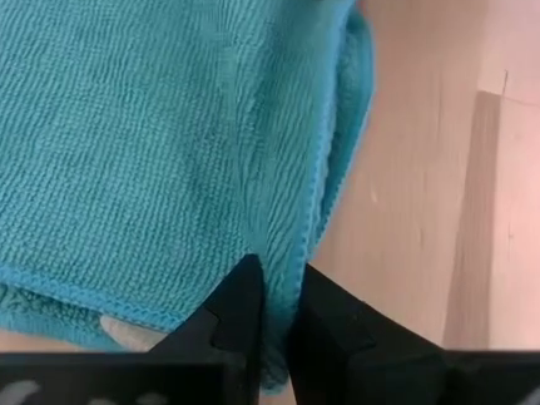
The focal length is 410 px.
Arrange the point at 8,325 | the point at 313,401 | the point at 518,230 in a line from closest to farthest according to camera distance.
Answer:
the point at 313,401 → the point at 8,325 → the point at 518,230

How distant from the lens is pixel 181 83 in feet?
0.423

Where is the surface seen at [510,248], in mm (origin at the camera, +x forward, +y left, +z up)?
(146, -81, -16)

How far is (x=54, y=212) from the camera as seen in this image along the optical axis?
11.3 centimetres

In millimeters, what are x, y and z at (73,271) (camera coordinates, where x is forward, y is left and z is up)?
(110, 56, -20)

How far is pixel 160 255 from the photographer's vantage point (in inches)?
4.54

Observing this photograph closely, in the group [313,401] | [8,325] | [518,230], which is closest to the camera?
[313,401]

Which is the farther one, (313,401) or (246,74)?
(246,74)

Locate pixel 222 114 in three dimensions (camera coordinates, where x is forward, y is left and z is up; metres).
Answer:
(0.127, 0.015, 0.028)

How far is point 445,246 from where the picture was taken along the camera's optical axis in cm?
14.1

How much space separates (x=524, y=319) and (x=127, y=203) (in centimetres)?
13.3

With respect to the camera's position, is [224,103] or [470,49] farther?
[470,49]

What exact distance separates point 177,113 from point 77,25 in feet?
0.152

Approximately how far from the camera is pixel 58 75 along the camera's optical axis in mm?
123

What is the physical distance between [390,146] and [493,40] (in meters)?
0.066

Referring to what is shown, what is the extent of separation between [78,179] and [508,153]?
0.488 feet

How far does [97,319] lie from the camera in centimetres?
11.1

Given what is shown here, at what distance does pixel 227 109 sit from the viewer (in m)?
0.127

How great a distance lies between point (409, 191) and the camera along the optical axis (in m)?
0.143

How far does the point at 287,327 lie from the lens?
87mm

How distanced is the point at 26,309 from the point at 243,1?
115 mm

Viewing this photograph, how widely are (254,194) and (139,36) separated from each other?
0.220 feet
